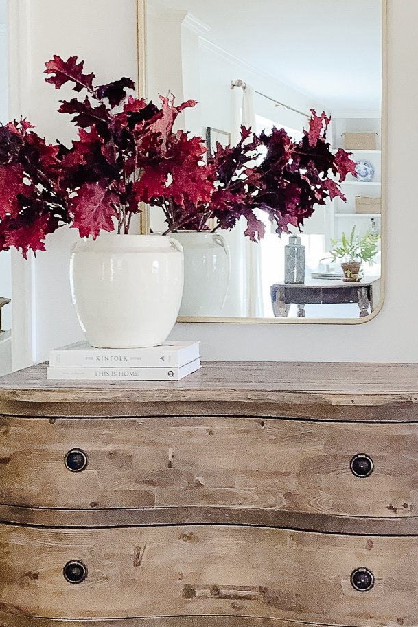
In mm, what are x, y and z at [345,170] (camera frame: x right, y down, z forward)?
(341, -356, 2621)

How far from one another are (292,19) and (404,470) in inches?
47.3

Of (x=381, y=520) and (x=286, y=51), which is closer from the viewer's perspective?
(x=381, y=520)

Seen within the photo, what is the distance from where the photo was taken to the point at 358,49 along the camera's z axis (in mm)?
2675

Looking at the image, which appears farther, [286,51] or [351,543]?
[286,51]

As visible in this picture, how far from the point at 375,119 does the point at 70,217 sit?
828 mm

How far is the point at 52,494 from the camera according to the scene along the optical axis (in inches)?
91.5

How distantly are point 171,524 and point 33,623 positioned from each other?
0.37 m

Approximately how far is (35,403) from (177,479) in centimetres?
34

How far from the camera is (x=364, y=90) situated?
267 cm

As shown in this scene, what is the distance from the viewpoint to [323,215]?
271cm

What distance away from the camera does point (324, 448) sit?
223 centimetres

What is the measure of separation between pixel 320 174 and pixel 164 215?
423 millimetres

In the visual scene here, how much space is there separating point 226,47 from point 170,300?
747mm

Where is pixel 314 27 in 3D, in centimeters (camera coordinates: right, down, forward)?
(27, -74, 269)

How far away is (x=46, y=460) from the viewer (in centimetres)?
232

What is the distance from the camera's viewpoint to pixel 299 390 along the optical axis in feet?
7.28

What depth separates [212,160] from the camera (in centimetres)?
266

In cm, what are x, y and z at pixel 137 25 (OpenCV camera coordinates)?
(-19, -75, 274)

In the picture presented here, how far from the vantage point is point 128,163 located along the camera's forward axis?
7.63 ft
